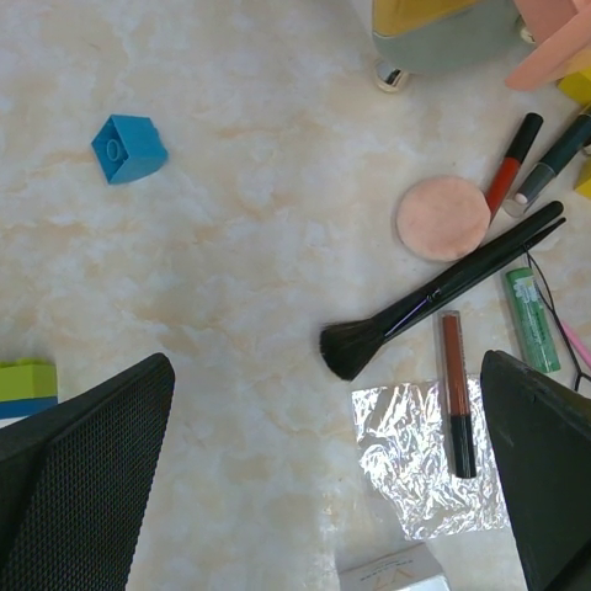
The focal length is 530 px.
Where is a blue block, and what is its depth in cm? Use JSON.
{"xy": [127, 142], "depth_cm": 32.5}
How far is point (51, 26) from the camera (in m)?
0.37
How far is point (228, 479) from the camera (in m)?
0.33
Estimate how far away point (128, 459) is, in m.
0.12
